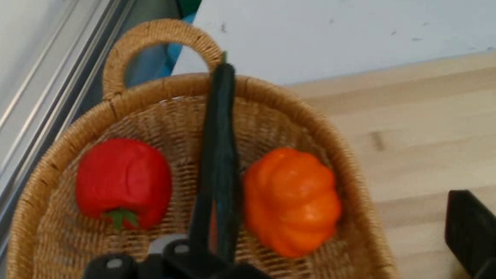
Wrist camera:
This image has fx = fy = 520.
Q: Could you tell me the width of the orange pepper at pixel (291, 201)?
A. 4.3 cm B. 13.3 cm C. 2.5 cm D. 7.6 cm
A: D. 7.6 cm
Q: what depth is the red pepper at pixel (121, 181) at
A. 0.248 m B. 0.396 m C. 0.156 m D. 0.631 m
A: B. 0.396 m
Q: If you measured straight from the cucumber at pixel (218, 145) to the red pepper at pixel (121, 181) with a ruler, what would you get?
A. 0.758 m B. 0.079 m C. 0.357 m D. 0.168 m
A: B. 0.079 m
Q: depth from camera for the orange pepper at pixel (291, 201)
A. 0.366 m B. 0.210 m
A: A. 0.366 m
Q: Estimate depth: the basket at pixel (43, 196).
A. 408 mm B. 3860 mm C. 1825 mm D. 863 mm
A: A. 408 mm
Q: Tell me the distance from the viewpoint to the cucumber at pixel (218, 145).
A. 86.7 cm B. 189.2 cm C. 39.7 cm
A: C. 39.7 cm
